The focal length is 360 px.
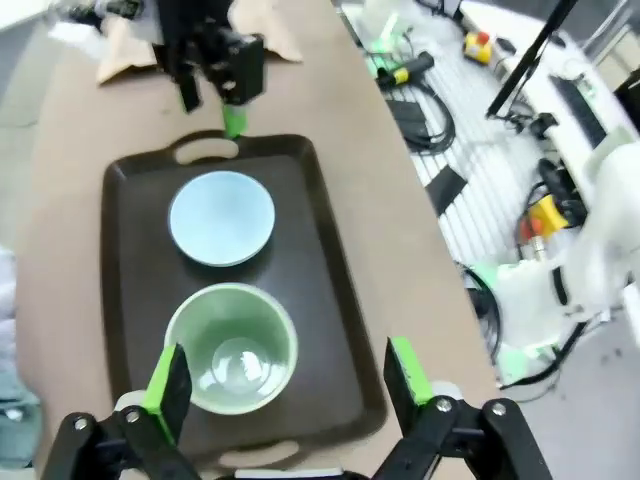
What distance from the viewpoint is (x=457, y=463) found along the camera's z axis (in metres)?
0.360

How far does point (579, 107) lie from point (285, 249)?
993 millimetres

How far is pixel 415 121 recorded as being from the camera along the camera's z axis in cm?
74.5

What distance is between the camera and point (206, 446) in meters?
0.330

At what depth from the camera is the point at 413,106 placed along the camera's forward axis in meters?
0.767

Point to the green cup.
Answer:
[232,346]

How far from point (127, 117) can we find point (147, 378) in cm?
38.7

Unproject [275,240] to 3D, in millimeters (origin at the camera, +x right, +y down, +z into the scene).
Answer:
(-45, -9, 438)

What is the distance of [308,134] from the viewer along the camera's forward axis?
51.7 cm

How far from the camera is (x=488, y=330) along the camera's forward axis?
549 millimetres

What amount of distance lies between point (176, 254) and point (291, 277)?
14.1cm

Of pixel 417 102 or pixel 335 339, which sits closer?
pixel 335 339

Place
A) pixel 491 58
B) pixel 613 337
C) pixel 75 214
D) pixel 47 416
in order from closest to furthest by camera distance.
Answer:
pixel 47 416 < pixel 75 214 < pixel 491 58 < pixel 613 337

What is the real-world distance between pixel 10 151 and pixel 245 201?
5.327 ft

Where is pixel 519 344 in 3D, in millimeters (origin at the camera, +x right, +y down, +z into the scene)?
(358, 167, 543)

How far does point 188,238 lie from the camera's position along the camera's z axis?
0.370 metres

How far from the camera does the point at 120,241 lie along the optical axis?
41.0 cm

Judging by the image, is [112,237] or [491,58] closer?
[112,237]
